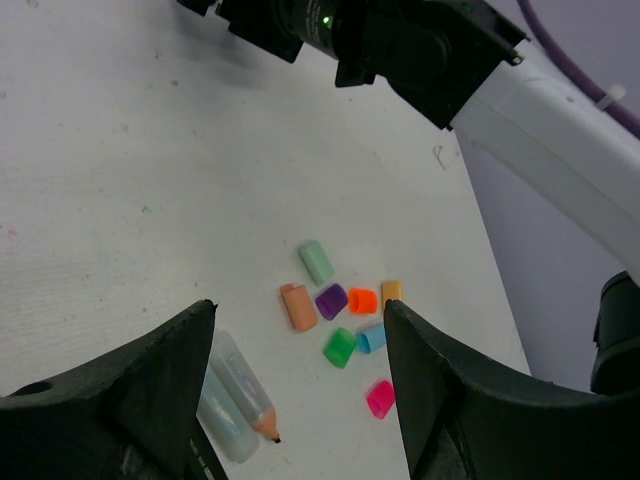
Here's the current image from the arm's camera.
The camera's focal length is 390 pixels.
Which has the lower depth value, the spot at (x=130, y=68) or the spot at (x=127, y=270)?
spot at (x=127, y=270)
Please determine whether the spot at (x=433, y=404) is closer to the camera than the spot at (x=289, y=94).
Yes.
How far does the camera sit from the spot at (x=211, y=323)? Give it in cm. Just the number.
14.3
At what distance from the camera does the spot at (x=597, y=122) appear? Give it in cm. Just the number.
21.6
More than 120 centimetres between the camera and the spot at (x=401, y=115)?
No.
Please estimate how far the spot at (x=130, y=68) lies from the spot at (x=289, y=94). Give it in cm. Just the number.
17.4
